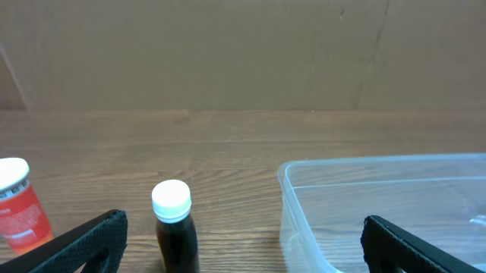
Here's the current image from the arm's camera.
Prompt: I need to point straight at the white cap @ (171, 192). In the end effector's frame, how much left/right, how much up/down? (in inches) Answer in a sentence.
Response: The alignment correction needed for the white cap @ (171, 192) in gripper coordinates is 2.2 inches to the left and 2.0 inches down.

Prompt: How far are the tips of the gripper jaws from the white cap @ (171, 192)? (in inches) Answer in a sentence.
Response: From the fingertips, the distance to the white cap @ (171, 192) comes to 4.4 inches.

